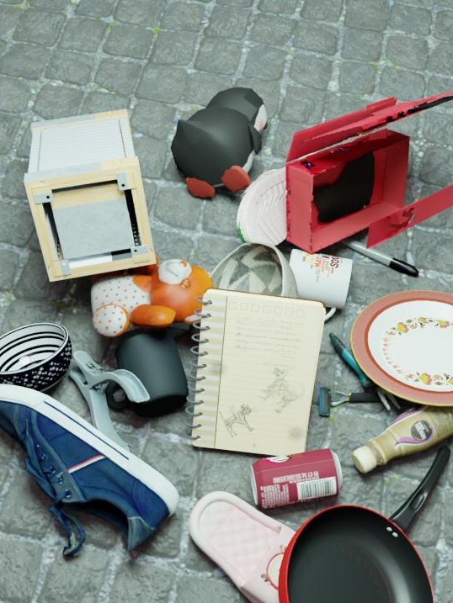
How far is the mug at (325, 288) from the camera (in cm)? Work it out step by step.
Edges: (325, 254), (325, 320)
True size: about 9.8 cm
Apparent size = 320 - 254 = 66 px
Focal length: about 770 px
Depth = focal length * true size / apparent size = 770 * 9.8 / 66 = 114.3 cm
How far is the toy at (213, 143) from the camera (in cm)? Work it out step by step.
Edges: (232, 87), (232, 192)
True size: about 16.7 cm
Apparent size = 192 - 87 = 105 px
Depth = focal length * true size / apparent size = 770 * 16.7 / 105 = 122.5 cm
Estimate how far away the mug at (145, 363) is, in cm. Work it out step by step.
Edges: (147, 329), (147, 417)
True size: about 12.1 cm
Apparent size = 417 - 329 = 88 px
Depth = focal length * true size / apparent size = 770 * 12.1 / 88 = 105.9 cm
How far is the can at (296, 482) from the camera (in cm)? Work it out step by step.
Edges: (252, 486), (341, 470)
True size: about 11.9 cm
Apparent size = sqrt((341 - 252)^2 + (486 - 470)^2) = 90 px
Depth = focal length * true size / apparent size = 770 * 11.9 / 90 = 101.8 cm
